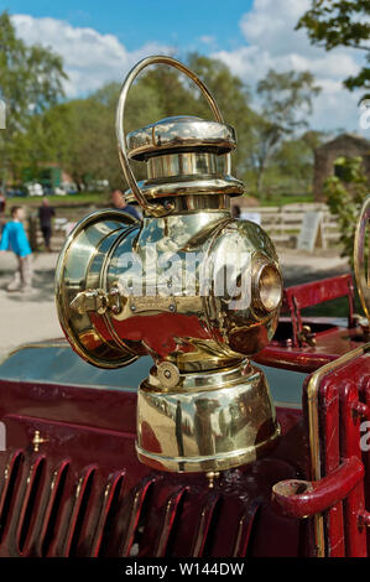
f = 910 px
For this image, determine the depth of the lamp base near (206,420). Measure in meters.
0.649 meters
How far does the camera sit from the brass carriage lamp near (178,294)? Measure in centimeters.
64.0 centimeters
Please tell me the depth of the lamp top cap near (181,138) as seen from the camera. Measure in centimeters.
65.7 centimeters
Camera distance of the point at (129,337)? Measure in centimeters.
68.4 centimeters
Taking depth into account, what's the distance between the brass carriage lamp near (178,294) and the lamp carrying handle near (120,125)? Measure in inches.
4.9 inches
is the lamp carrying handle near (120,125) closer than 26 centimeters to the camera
No
